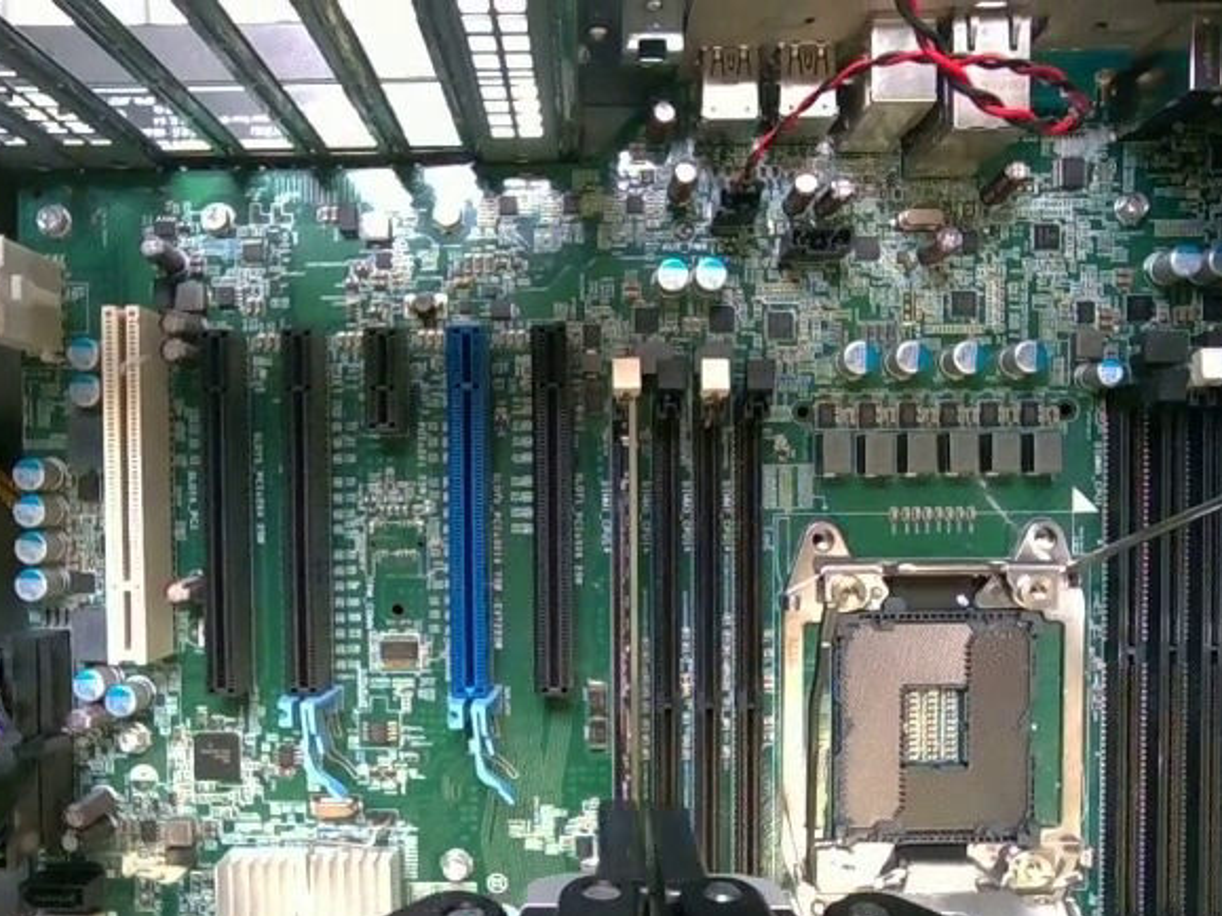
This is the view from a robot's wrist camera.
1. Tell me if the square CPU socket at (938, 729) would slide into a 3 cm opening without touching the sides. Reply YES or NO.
NO
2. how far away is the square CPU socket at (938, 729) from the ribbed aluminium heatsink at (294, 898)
Straight-line distance, the ribbed aluminium heatsink at (294, 898) to the square CPU socket at (938, 729): 16.7 cm.
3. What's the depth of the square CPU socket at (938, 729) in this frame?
In camera coordinates, the square CPU socket at (938, 729) has a depth of 20.9 cm.
